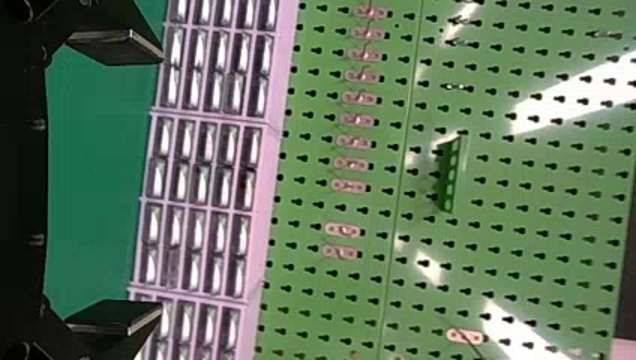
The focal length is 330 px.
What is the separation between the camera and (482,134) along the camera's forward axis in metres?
0.72

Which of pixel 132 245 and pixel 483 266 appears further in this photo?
pixel 483 266

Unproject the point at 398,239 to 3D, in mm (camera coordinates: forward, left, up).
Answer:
(729, -177, -127)

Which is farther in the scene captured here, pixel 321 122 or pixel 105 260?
pixel 321 122

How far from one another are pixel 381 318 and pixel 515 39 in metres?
0.68

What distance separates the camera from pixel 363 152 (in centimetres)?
72.5

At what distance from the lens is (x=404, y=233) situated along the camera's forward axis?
0.72 m

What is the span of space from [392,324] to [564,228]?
42.8 centimetres

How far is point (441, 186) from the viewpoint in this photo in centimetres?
70.2

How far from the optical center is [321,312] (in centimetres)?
72.2

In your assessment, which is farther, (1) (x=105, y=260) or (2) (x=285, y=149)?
(2) (x=285, y=149)

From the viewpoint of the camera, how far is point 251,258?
1.971 feet

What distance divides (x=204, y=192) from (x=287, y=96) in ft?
0.96

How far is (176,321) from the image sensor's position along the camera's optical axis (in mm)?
582

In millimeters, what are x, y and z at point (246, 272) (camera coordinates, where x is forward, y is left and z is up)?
(583, 131, -161)

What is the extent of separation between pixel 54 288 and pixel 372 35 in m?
0.74

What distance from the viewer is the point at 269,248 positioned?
73.6 centimetres

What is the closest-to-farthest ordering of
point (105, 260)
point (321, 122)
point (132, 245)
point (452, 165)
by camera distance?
point (105, 260), point (132, 245), point (452, 165), point (321, 122)

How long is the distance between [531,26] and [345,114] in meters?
0.45

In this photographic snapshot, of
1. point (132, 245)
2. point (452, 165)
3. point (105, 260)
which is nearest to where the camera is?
point (105, 260)

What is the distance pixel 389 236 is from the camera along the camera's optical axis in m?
0.72

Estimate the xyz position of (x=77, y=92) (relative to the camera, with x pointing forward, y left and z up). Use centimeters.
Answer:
(43.6, 33.0, 12.4)

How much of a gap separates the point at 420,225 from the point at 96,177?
24.21 inches
